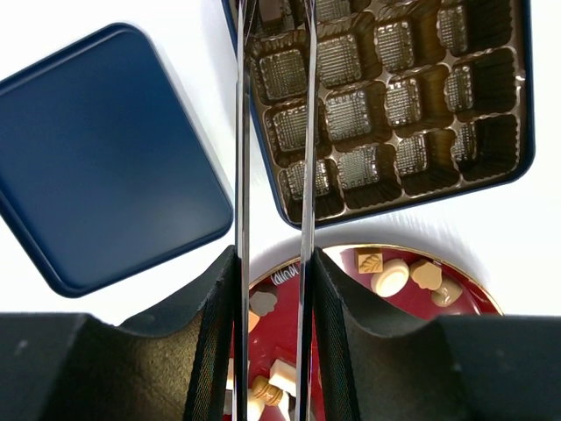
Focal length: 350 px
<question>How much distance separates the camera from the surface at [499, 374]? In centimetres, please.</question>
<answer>That's 3.1cm.</answer>
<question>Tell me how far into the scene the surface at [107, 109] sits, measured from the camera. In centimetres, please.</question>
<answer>Depth: 28.3cm.</answer>
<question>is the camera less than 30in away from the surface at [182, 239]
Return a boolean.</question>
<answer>true</answer>
